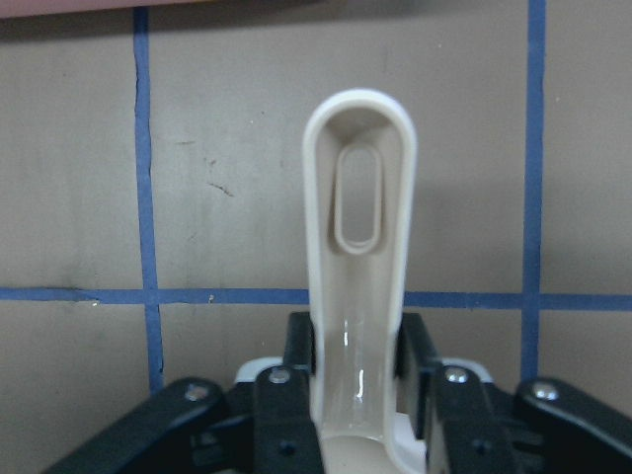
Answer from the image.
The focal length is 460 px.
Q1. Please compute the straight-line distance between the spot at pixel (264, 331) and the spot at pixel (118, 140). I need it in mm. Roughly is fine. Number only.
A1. 156

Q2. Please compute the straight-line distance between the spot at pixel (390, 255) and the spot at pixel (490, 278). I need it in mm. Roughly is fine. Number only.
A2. 153

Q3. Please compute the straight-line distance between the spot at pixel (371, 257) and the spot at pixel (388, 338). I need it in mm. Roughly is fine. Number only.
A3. 26

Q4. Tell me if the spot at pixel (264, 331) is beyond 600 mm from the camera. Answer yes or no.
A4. No

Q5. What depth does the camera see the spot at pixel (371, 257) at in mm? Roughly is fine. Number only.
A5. 150

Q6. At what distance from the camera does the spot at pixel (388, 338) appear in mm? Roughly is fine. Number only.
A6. 144

